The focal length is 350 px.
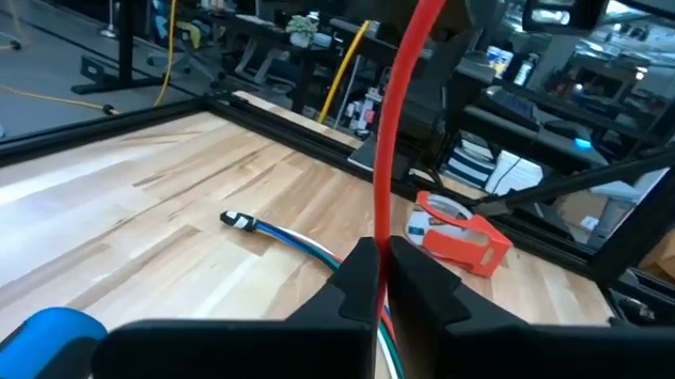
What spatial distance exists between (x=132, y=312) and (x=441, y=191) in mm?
487

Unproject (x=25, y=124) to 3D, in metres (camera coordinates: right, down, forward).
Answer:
(-1.661, -0.346, 1.847)

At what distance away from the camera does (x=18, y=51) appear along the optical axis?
8.614 ft

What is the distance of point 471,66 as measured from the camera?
962mm

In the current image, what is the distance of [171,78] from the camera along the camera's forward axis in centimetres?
315.4

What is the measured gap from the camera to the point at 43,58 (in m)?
2.672

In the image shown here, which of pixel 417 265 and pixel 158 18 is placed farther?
pixel 158 18

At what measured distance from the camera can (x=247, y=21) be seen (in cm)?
188.4

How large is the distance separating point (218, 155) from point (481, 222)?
15.16 inches

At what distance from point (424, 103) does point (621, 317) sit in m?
0.407

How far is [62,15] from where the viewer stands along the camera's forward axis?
3.633 meters

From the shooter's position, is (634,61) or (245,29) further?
(634,61)

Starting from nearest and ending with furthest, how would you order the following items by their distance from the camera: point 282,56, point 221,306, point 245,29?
point 221,306 < point 245,29 < point 282,56

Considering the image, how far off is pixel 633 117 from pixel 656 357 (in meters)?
3.967

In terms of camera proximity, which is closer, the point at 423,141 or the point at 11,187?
the point at 11,187

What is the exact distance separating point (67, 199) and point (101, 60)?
326.1 cm

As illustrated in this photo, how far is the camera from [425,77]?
0.504 meters

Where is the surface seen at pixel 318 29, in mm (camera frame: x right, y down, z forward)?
(-99, -850, 1841)

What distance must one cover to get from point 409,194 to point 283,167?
8.41 inches

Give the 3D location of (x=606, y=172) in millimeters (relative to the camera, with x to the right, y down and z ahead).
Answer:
(391, -25, 494)

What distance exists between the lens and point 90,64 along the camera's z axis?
2.676m

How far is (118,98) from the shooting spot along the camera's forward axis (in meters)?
2.493

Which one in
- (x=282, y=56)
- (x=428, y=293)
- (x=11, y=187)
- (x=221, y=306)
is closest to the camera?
(x=428, y=293)
